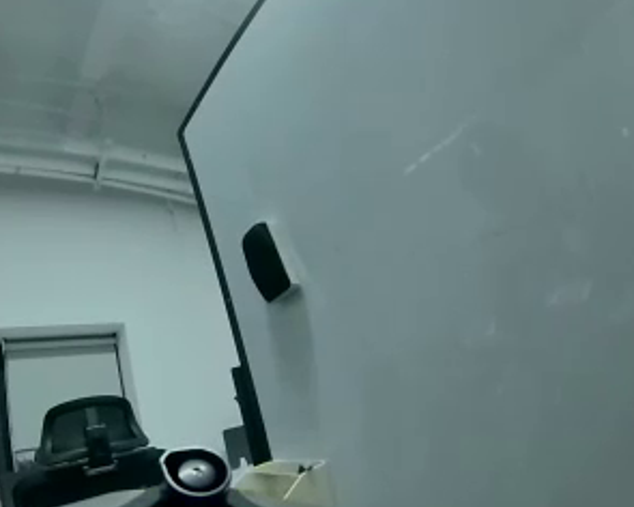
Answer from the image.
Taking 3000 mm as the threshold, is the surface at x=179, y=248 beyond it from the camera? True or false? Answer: False
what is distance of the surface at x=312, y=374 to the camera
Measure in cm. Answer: 41.8 cm
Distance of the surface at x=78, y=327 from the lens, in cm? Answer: 150.4 cm
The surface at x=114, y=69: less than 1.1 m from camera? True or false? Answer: False
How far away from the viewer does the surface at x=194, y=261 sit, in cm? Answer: 239.8 cm
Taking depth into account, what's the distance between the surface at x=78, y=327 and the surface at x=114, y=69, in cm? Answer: 192.6 cm
